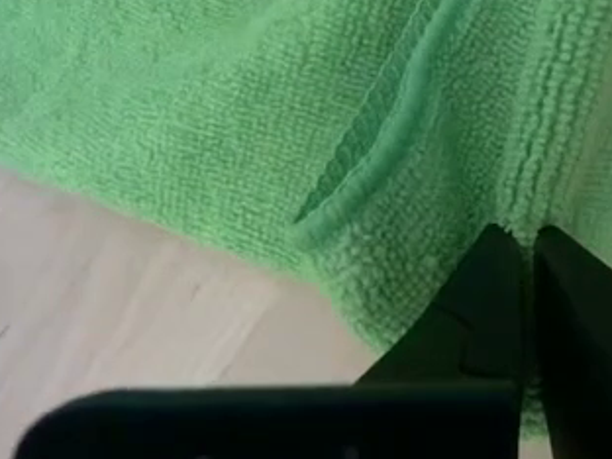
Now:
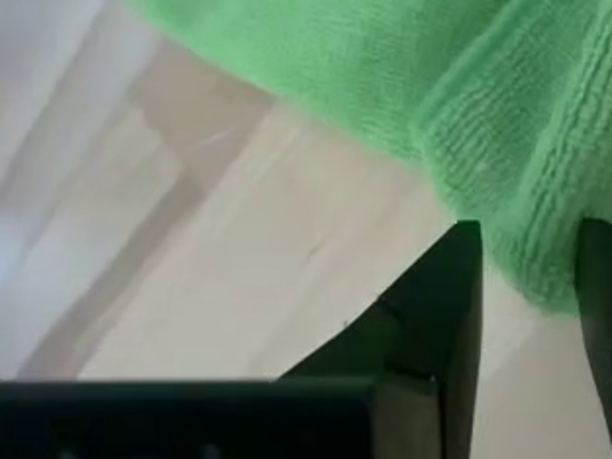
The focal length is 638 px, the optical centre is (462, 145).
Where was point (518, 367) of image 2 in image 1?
hidden
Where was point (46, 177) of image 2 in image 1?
out of view
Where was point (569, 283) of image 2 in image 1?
on the gripper
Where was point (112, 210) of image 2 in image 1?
out of view
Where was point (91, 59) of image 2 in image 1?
out of view
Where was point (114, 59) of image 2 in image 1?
out of view
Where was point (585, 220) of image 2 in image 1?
on the gripper
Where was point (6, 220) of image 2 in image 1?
out of view
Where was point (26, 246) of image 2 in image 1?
out of view
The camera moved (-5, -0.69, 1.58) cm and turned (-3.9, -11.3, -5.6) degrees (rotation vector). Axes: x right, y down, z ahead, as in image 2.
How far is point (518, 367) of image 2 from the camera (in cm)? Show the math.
Match in image 1: hidden, so can't triangulate
Depth ≈ 14.6 cm
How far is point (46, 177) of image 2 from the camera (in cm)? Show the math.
Match in image 1: out of view, so can't triangulate
Depth ≈ 21.8 cm
